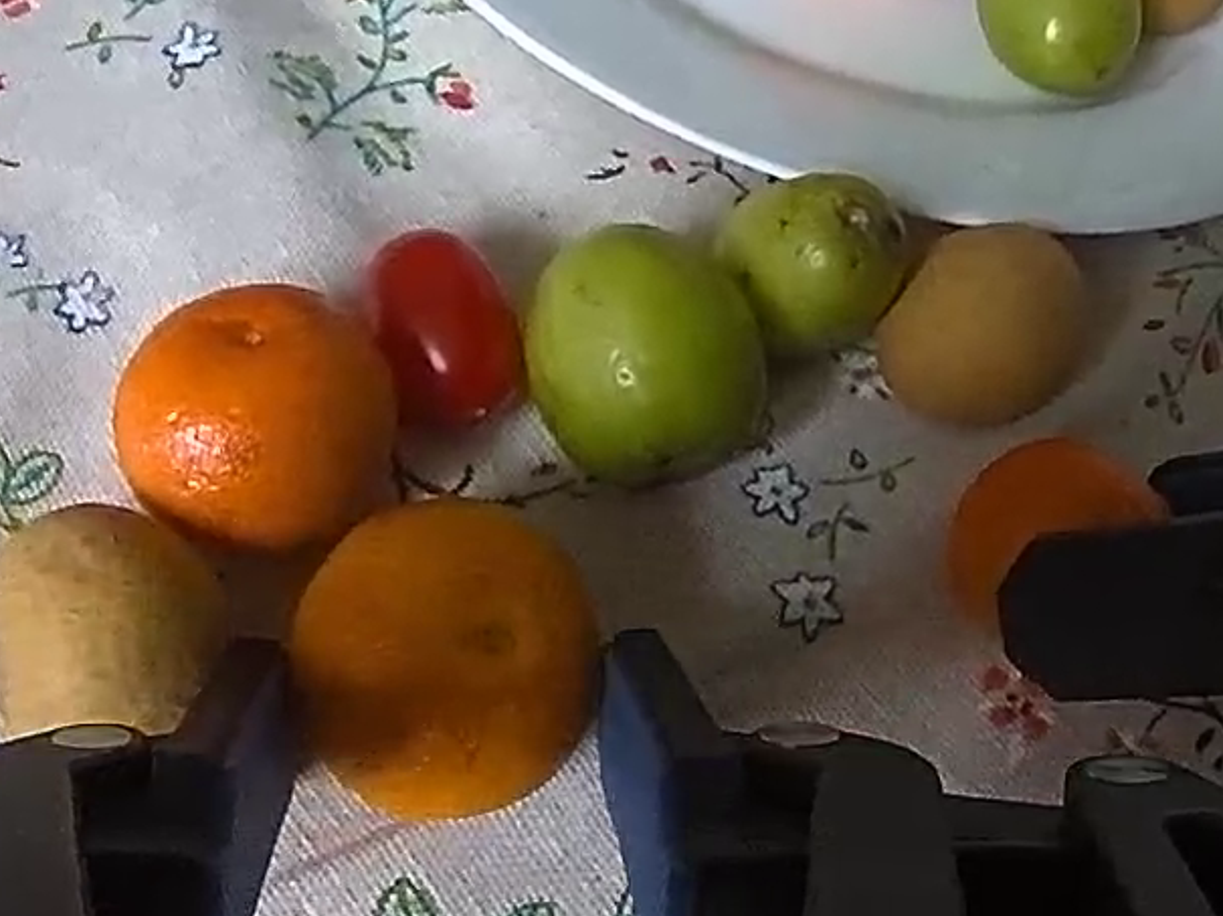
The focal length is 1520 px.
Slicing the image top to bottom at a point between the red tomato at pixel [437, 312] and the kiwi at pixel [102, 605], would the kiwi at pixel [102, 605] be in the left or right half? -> Left.
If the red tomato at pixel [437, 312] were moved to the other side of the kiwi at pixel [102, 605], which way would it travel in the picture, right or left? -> Left.
